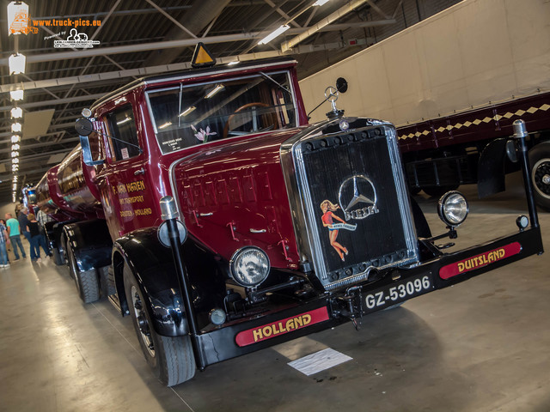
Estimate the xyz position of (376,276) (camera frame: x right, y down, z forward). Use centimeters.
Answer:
(65, 46, 331)

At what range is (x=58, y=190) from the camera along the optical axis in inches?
364

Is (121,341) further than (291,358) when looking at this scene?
Yes

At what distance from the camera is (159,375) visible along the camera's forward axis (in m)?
3.52

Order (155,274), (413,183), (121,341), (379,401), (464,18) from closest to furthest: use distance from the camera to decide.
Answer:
(379,401)
(155,274)
(121,341)
(464,18)
(413,183)

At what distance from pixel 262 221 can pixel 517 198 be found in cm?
676

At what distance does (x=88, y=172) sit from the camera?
606 centimetres

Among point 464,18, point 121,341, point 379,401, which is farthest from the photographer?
point 464,18

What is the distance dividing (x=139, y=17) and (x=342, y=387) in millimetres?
11796

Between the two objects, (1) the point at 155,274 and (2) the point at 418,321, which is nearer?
(1) the point at 155,274

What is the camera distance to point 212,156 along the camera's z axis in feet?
12.6

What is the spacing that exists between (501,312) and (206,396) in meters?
2.24

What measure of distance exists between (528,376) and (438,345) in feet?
2.37

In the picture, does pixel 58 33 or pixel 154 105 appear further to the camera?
pixel 58 33

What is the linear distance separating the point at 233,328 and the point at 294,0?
13147 millimetres

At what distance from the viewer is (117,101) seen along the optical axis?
4.40 m

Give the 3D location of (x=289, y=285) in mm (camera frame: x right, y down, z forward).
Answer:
(88, 492, 3193)

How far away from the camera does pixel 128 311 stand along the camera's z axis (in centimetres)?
421

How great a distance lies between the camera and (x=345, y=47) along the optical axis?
17594mm

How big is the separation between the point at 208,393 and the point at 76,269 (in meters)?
4.01

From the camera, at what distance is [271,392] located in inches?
128

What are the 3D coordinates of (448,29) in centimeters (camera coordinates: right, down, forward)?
(268, -273, 798)

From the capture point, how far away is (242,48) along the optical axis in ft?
59.0
